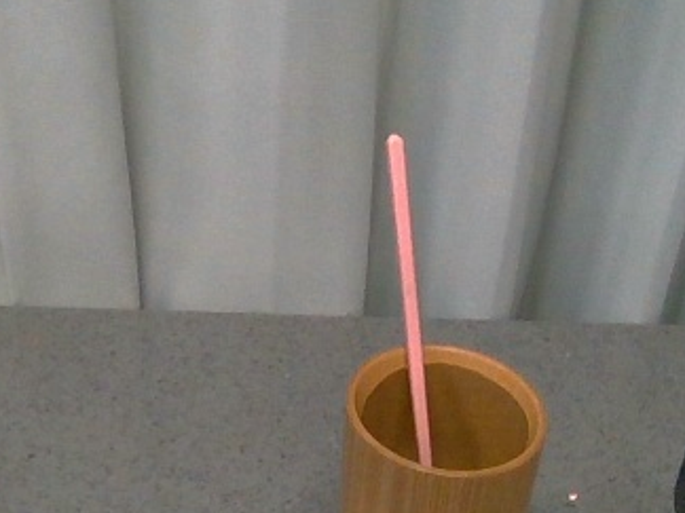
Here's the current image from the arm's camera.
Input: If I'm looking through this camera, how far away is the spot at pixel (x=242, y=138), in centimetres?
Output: 56.6 centimetres
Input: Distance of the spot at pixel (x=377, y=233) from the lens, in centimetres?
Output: 63.7 centimetres
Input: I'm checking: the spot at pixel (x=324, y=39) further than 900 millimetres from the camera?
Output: no
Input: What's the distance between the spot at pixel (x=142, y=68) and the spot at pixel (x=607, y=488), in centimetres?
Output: 38.9 centimetres
